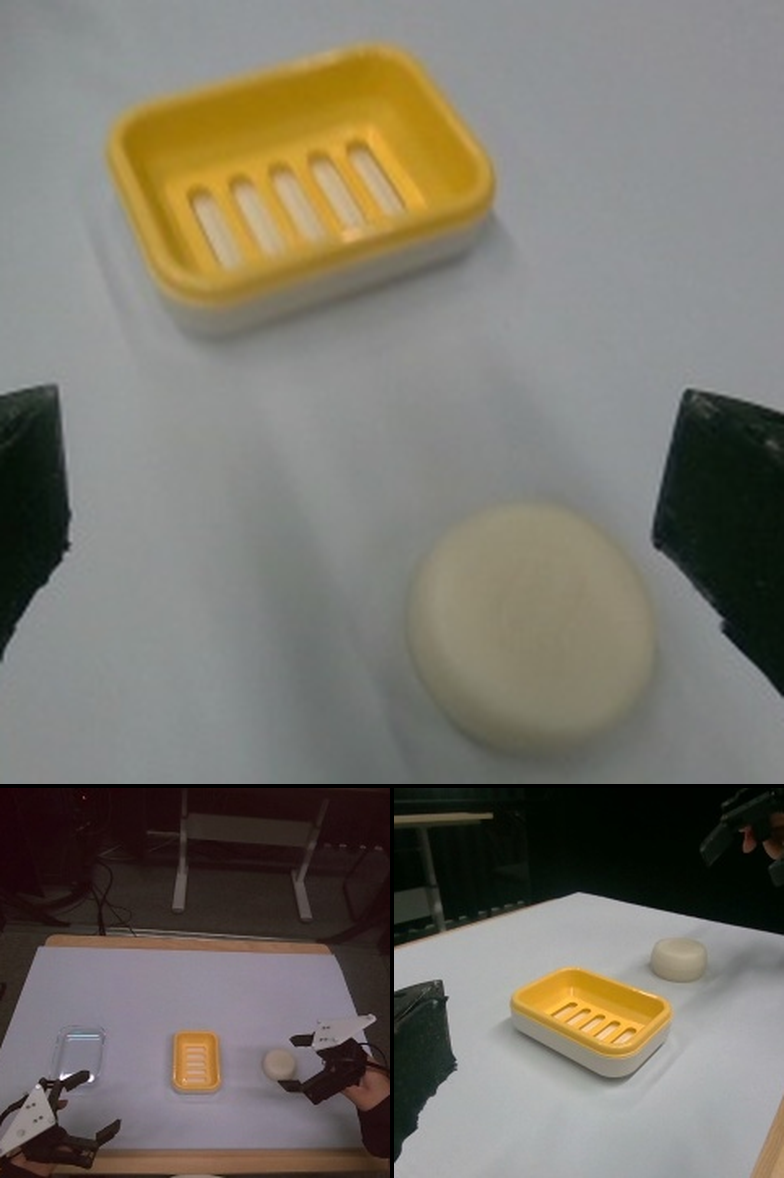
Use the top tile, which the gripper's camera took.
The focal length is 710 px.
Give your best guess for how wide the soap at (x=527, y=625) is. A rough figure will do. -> Approximately 7cm
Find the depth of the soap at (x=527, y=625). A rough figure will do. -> Approximately 19cm
